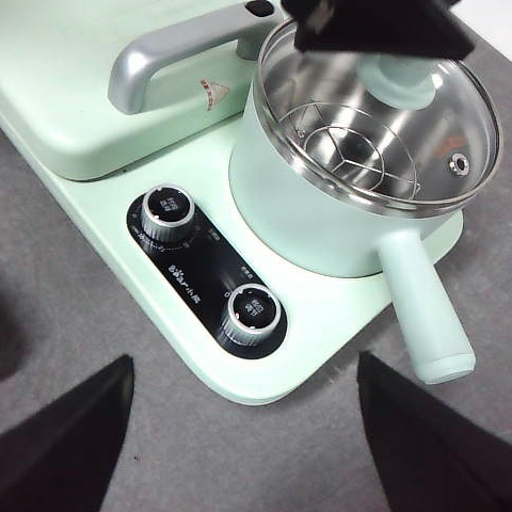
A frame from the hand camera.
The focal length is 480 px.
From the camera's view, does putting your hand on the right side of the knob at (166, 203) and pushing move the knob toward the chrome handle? no
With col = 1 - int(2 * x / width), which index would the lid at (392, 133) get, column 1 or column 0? column 0
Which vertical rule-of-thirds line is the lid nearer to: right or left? right
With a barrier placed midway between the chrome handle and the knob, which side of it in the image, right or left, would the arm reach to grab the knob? left
